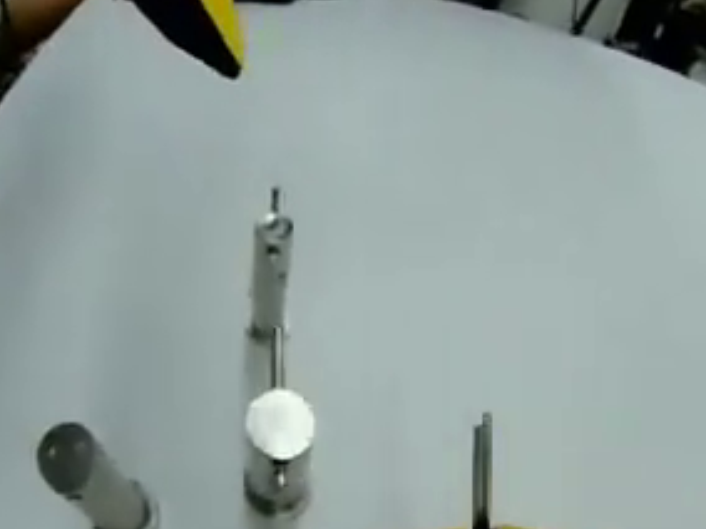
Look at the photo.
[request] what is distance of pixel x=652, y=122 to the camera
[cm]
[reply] 43.0 cm
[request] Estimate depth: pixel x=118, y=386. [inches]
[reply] 7.7 in
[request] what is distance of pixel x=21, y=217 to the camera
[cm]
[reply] 23.7 cm
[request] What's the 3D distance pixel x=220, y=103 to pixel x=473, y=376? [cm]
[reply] 22.6 cm
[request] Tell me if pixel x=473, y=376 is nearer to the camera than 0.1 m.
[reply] no
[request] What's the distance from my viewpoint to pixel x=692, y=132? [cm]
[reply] 44.7 cm
